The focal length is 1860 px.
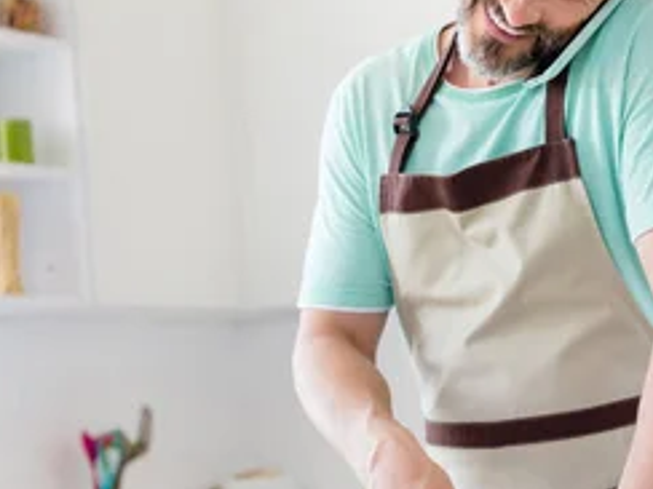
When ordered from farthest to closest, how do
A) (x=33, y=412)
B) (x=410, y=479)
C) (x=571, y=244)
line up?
1. (x=33, y=412)
2. (x=571, y=244)
3. (x=410, y=479)

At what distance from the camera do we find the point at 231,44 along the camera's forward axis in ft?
15.3

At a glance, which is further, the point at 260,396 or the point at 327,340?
the point at 260,396

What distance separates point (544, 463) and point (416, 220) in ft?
1.09

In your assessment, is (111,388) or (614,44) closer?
(614,44)

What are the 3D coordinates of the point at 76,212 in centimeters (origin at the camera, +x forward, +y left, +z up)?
(410, 54, 7)

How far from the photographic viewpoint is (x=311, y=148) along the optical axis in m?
4.51

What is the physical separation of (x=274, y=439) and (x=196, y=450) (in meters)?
0.25

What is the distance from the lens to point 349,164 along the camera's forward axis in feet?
7.67

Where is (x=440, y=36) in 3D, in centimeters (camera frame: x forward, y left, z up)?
(231, -14, 26)

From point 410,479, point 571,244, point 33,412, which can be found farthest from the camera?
point 33,412

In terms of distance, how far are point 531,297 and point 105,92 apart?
2174 mm

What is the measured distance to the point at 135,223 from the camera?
4.29m

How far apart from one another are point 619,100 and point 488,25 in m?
0.17

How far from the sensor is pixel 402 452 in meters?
1.87

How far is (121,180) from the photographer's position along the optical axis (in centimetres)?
424

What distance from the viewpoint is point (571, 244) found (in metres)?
2.19

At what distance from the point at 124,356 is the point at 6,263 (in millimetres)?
679

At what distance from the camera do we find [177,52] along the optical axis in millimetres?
4465

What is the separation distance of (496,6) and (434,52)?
190mm

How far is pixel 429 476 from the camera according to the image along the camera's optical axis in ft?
6.03

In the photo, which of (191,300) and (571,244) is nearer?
(571,244)

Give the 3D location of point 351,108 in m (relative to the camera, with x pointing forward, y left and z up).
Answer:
(2.35, -0.03, 0.17)
